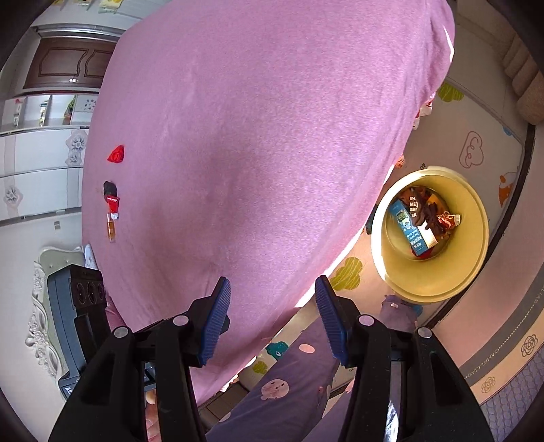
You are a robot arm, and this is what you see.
The camera is separated from the red scrap at (116, 154) by 18.7 inches.
The camera is separated from the small red-capped tube at (111, 229) by 25.9 inches.
The camera is separated from the spot at pixel (296, 51) by 6.6 inches.
The camera is separated from the spot at pixel (408, 158) by 20.9 inches.
The camera is separated from the blue carton at (410, 233) by 20.1 inches.
The camera is separated from the pink bedspread at (255, 136) by 8.7 inches.
Comparing how far the yellow bin at (432, 279) and the spot at pixel (339, 236) are from the camera, the nearer is the spot at pixel (339, 236).
